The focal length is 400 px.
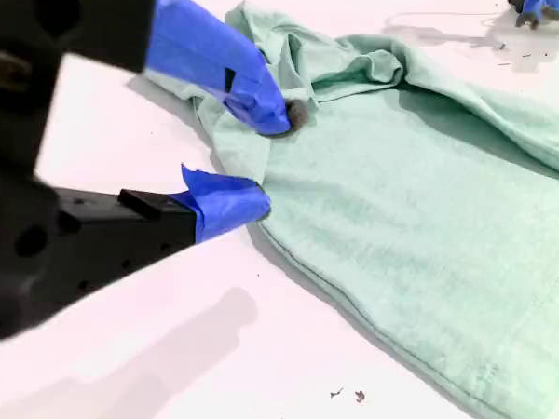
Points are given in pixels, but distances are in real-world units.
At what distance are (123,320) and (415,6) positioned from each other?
456mm

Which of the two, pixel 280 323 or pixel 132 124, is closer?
pixel 280 323

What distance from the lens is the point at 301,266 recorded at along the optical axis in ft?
0.529

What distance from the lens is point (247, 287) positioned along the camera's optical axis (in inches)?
6.01

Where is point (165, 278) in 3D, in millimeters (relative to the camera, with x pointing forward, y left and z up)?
(157, 43, -29)

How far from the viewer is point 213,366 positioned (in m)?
0.131

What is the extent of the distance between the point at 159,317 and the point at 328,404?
6.5cm

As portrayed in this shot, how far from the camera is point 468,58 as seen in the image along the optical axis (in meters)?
0.327

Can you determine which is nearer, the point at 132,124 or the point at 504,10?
the point at 132,124

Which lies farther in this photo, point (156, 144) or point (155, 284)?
point (156, 144)

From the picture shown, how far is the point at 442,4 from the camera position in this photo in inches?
17.29

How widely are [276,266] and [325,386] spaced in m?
0.052

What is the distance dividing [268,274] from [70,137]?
0.524ft

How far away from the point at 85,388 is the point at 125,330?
0.068 feet

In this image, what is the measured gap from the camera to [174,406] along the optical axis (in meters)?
0.123

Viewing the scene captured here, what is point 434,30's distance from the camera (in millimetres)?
375

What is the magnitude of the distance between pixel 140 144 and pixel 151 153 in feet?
0.039

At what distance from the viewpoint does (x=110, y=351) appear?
13.7 cm

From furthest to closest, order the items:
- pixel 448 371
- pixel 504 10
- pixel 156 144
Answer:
pixel 504 10, pixel 156 144, pixel 448 371

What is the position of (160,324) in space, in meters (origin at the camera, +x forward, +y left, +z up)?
(0.143, 0.040, -0.043)

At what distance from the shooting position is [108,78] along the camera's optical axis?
0.993ft

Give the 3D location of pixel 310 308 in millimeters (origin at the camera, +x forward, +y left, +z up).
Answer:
(144, -11, -39)

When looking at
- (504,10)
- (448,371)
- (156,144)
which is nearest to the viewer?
(448,371)
